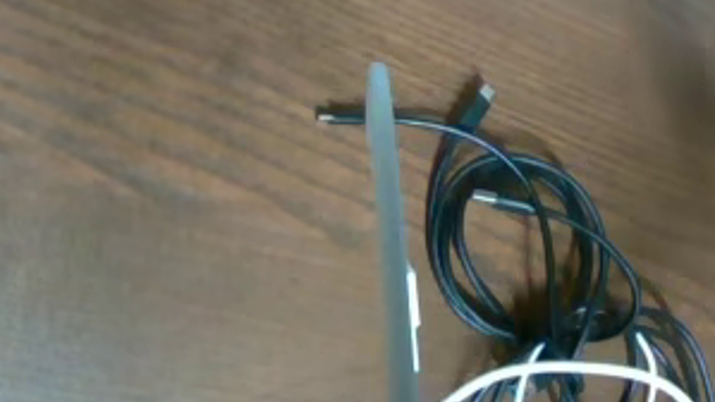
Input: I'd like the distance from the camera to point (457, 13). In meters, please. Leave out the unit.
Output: 0.412
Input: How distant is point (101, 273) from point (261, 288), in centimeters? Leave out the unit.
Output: 7.0
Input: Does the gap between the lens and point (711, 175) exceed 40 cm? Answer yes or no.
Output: Yes.
